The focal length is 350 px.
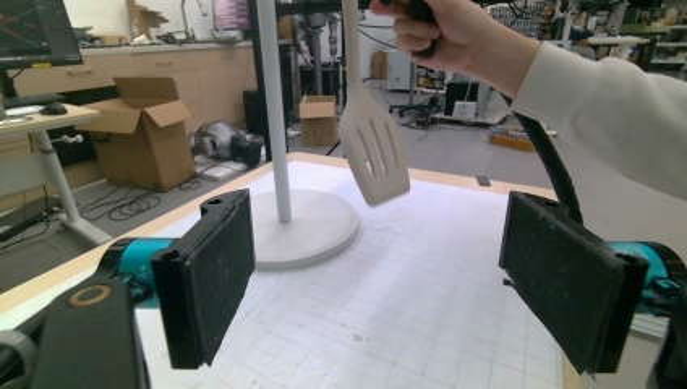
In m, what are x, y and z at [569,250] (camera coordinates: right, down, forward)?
(0.045, 0.011, 0.070)

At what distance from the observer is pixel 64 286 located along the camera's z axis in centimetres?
39.8

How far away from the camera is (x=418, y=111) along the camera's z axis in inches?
151.22

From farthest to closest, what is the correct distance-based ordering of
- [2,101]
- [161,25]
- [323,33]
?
[323,33]
[161,25]
[2,101]

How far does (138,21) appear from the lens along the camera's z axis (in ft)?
9.084

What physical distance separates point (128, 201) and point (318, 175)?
1.912 m

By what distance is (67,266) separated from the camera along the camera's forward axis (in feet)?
1.442

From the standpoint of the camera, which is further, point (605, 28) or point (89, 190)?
point (605, 28)

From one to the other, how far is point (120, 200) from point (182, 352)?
97.27 inches

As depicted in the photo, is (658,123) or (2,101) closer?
(658,123)

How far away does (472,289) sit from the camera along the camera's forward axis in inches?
14.78

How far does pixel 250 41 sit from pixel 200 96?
2.907 ft

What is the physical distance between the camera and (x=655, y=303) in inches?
2.47

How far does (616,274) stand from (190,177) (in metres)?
2.603

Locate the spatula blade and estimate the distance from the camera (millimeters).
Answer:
(371, 154), 324 millimeters

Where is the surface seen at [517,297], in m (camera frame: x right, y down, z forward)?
(0.180, 0.107, 0.362)

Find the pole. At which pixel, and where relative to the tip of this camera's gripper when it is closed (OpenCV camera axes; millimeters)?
(271, 106), offset (-97, -114, 310)

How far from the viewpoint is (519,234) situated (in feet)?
0.280

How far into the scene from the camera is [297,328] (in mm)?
332
